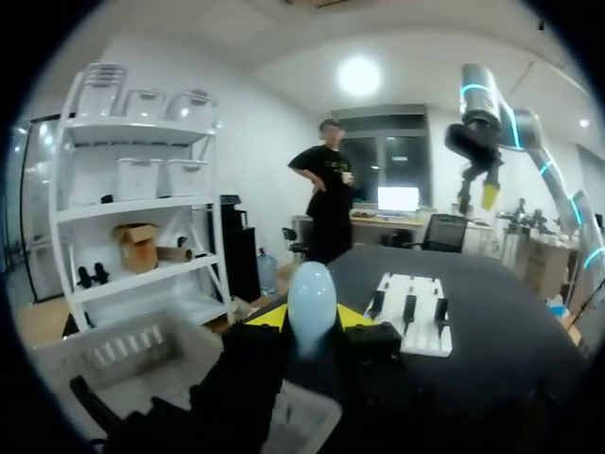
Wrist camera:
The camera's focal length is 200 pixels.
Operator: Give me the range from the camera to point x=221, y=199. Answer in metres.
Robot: Depth: 1.59 m.
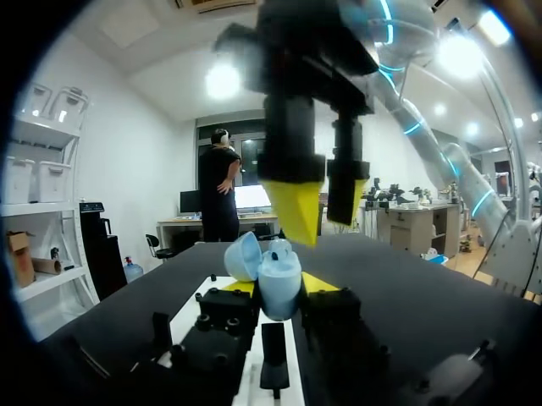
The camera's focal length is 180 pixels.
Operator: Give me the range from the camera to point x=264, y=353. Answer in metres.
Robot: Depth: 0.11 m.
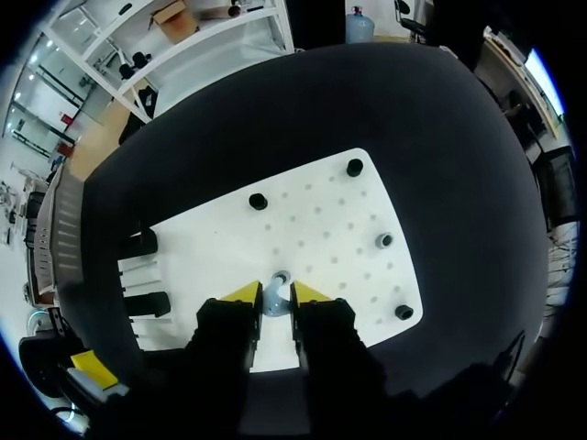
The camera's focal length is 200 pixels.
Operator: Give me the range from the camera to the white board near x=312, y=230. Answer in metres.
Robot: Depth: 0.14 m.
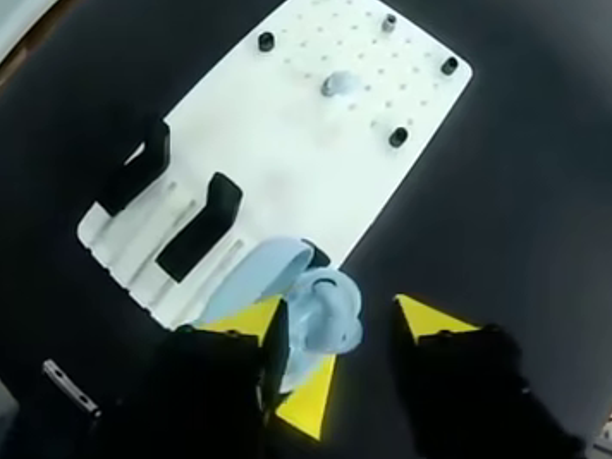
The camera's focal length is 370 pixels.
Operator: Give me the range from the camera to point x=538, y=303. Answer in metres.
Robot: Depth: 0.24 m.
